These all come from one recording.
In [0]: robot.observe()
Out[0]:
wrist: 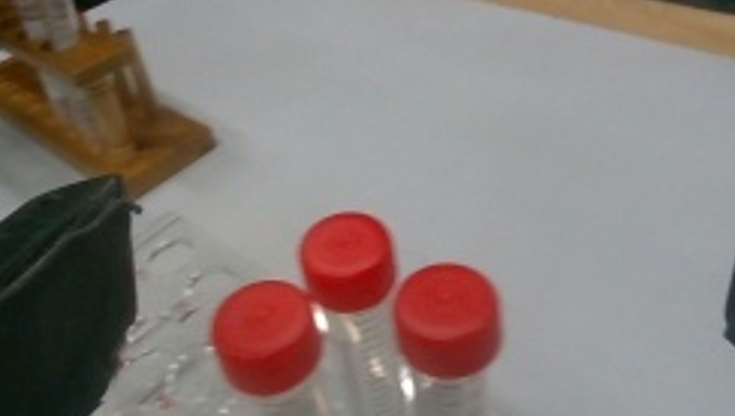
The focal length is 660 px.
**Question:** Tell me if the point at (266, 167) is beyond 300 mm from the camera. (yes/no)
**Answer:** Yes.

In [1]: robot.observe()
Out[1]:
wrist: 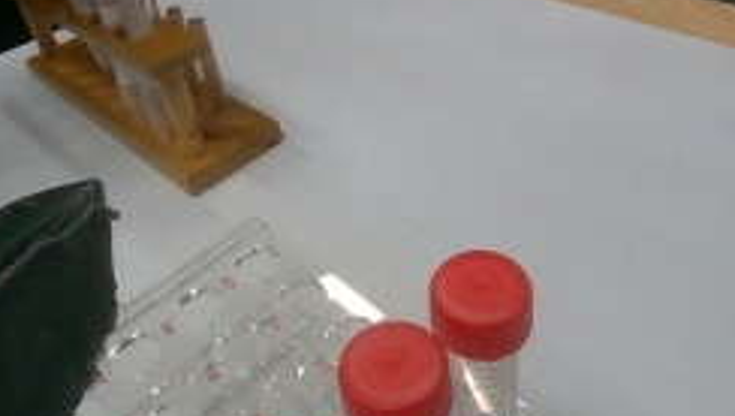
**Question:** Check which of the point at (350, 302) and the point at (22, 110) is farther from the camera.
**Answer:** point at (22, 110)

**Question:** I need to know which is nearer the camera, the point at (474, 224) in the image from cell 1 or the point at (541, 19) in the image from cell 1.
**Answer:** point at (474, 224) in the image from cell 1

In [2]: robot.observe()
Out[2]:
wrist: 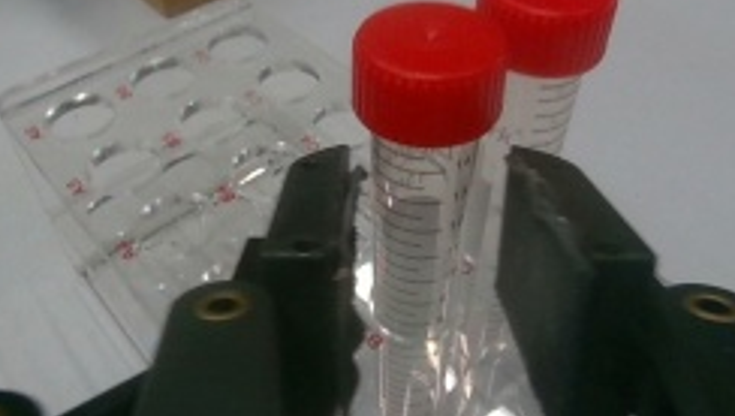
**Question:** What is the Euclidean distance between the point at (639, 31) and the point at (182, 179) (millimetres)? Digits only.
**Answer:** 251

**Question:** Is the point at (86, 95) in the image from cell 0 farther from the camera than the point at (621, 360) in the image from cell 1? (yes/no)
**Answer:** Yes.

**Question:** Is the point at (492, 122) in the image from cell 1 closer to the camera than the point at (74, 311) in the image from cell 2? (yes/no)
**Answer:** No.

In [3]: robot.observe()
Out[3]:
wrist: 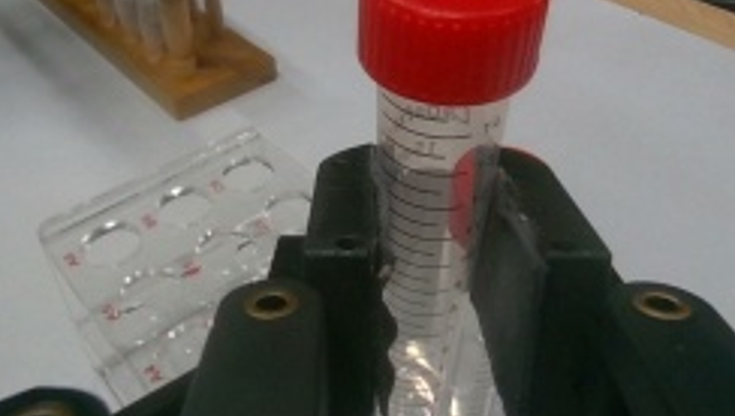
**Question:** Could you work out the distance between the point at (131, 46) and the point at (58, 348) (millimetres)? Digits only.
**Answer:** 207

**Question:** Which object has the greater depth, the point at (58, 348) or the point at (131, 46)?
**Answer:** point at (131, 46)

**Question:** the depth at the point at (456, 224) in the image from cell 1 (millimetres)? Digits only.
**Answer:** 328

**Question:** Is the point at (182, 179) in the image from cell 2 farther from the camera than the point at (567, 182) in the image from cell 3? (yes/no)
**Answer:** No.

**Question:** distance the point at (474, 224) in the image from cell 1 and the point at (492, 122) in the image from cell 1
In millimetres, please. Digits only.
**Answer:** 88

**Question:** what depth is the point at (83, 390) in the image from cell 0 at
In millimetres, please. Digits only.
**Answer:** 78

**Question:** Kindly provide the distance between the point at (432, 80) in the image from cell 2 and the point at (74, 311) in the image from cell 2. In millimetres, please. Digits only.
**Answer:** 170

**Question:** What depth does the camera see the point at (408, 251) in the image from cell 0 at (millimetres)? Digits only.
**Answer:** 315

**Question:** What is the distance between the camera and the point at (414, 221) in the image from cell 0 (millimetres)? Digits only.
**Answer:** 330

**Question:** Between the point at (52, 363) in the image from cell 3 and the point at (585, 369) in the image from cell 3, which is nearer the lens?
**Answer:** point at (585, 369) in the image from cell 3

